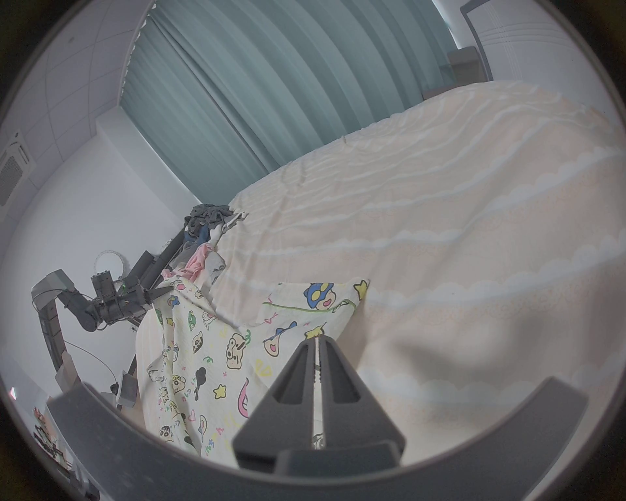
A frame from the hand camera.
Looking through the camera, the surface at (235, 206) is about 105.5 centimeters away.
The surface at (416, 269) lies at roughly 15.3 centimeters from the camera.
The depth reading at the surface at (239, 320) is 25.8 centimeters.
